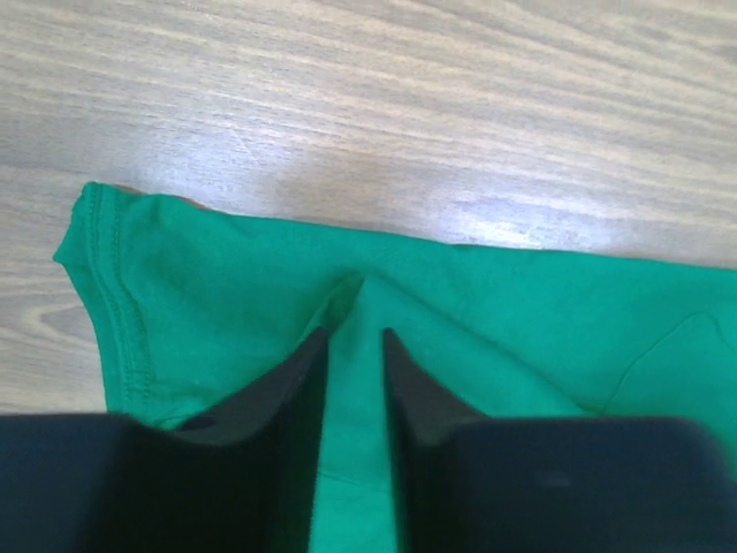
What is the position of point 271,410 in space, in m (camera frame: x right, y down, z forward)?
(-0.018, 0.023, 0.080)

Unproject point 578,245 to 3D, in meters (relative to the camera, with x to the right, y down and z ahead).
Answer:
(0.099, -0.018, 0.216)

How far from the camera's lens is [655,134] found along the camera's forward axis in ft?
0.69

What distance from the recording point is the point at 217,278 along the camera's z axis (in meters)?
0.19

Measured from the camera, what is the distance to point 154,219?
0.18 m

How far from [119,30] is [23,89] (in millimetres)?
43

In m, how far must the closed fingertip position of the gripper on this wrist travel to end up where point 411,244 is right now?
0.07

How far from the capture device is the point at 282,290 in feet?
0.65

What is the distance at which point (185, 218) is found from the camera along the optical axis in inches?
7.34

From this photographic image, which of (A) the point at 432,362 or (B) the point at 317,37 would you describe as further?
(A) the point at 432,362

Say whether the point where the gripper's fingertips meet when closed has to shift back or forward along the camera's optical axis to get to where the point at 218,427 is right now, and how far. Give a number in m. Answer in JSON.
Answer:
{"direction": "back", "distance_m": 0.080}

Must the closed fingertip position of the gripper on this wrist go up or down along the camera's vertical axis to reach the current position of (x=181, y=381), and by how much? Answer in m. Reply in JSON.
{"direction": "down", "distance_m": 0.027}

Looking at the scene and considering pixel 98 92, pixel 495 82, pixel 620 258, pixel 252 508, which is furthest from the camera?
pixel 620 258

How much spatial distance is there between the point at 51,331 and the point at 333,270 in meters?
0.12

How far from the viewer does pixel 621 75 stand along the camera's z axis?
0.670 feet

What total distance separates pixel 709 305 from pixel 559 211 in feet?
0.33

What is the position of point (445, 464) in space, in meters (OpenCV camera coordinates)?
(0.007, 0.018, 0.044)

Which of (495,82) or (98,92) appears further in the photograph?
(495,82)

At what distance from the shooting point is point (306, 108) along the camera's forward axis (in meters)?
0.19

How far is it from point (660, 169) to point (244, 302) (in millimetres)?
205

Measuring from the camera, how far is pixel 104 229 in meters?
0.18

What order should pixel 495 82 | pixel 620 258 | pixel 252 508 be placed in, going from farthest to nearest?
pixel 620 258 → pixel 495 82 → pixel 252 508

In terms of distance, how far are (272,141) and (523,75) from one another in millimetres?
114

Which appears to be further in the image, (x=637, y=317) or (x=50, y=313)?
(x=637, y=317)

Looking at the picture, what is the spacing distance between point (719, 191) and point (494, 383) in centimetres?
14.7

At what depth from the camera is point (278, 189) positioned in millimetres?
192

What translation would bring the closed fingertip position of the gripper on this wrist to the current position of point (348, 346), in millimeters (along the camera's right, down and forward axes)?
(-5, 12, 49)
